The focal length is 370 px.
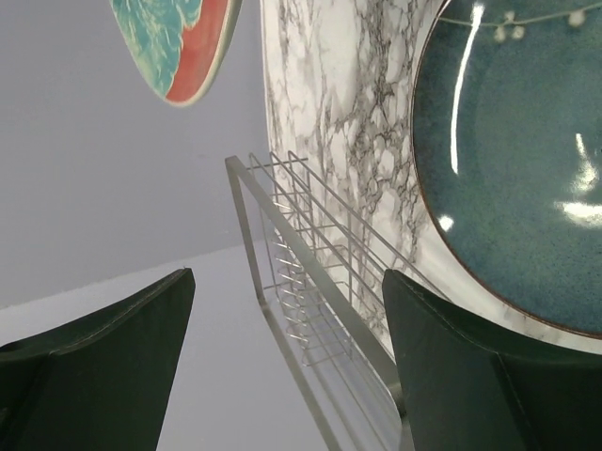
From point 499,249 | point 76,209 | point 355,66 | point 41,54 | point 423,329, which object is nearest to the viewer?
point 423,329

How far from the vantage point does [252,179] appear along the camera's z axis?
1.398 feet

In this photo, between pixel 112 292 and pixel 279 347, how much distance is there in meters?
0.343

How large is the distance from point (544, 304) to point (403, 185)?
0.544ft

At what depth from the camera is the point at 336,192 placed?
18.78 inches

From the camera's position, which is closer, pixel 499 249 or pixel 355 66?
pixel 499 249

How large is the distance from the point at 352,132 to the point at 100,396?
14.56 inches

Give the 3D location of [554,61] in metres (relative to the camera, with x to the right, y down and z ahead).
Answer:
(0.131, -0.088, 0.189)

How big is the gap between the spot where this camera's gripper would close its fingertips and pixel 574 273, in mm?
160

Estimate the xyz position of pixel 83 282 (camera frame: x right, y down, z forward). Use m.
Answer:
(-0.423, 0.101, 0.701)

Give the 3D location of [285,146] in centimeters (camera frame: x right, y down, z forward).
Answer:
(-3.0, -13.9, 60.8)

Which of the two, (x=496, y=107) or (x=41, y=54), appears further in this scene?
(x=41, y=54)

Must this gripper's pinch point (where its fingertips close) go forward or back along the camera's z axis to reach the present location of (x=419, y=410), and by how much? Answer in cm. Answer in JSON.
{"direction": "back", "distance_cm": 4.4}

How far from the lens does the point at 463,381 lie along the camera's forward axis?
0.248 feet

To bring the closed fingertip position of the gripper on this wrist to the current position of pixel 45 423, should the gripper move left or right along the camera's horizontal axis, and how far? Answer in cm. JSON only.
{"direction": "left", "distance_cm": 4.0}

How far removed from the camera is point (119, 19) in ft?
0.852

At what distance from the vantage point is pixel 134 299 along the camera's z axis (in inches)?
4.26

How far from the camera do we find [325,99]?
44.4cm

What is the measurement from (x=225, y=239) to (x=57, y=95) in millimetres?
388

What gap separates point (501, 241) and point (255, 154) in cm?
55.4

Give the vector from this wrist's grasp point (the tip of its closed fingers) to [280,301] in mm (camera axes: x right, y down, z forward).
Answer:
(-35, 111, 523)

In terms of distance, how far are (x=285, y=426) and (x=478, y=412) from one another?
1.601 ft

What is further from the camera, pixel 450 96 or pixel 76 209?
pixel 76 209

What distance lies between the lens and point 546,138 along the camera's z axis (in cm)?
20.2

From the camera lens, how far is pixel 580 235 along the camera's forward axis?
0.638ft

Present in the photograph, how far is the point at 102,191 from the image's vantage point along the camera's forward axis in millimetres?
632

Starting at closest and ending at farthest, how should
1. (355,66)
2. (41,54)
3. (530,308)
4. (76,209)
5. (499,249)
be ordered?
(530,308) → (499,249) → (355,66) → (41,54) → (76,209)
